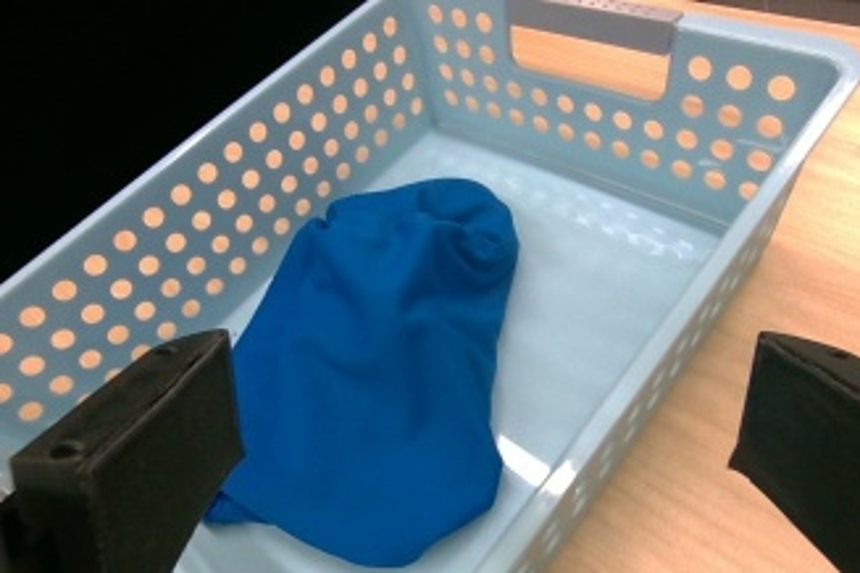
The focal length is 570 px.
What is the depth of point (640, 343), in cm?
22.9
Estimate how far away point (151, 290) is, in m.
0.251
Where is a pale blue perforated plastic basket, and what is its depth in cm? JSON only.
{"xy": [719, 159], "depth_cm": 23.2}
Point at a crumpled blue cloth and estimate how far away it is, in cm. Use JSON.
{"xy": [390, 366], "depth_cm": 19.8}
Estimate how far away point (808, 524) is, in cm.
8.0
